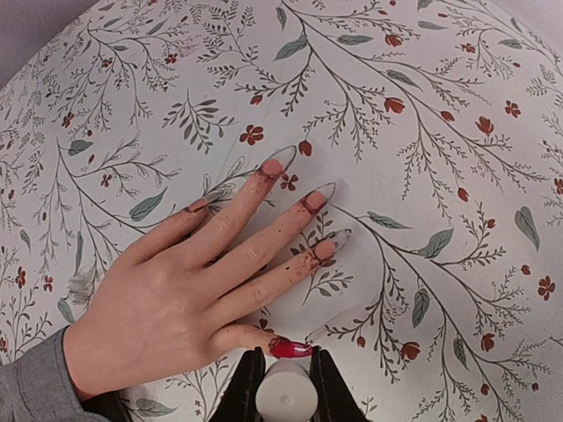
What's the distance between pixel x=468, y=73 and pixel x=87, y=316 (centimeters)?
Roughly 33.3 cm in a straight line.
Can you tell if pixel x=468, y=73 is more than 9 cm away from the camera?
yes
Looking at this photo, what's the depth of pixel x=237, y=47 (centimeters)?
Roughly 23.6 cm from the viewpoint.
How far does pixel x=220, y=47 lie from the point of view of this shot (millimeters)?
The camera is 239 mm from pixel x=220, y=47.
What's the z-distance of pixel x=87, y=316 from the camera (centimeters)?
That's 14.9 cm.
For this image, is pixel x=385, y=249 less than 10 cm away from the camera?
no
